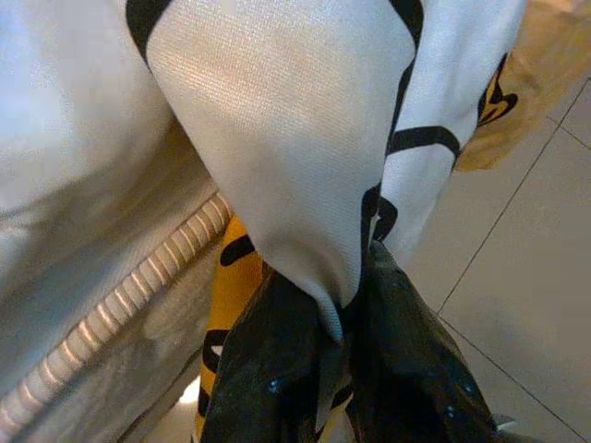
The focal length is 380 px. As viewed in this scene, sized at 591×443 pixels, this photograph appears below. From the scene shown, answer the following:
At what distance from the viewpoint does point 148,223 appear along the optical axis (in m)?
0.115

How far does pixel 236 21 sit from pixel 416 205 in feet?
0.257

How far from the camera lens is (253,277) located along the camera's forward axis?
9.9 cm

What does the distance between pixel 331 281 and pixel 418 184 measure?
54mm

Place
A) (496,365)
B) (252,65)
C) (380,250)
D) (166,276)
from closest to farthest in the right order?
(252,65) → (380,250) → (166,276) → (496,365)

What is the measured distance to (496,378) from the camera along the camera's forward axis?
0.629 metres

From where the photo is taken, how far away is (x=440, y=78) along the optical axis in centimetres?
9.7

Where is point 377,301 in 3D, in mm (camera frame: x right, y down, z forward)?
(13, 14, 66)

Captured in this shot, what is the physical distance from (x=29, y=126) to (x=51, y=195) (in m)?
0.013

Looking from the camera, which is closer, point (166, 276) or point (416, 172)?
point (416, 172)

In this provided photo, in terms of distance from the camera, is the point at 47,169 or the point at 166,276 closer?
the point at 47,169

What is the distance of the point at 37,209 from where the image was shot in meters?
0.076

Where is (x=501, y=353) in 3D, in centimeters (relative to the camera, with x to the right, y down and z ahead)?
(34.1, 22.2, 63.9)

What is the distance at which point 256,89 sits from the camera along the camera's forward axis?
0.054 meters

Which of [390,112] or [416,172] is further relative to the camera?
[416,172]

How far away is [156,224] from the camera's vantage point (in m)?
0.117

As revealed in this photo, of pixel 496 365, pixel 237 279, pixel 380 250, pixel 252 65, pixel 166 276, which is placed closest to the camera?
pixel 252 65

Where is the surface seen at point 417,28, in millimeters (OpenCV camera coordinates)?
(19, -32, 62)

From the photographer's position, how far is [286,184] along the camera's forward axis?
0.057 metres

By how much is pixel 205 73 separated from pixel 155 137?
0.028m

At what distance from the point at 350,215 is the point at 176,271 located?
0.086m

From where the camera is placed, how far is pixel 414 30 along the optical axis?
0.061 metres

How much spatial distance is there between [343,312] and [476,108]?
0.092 metres
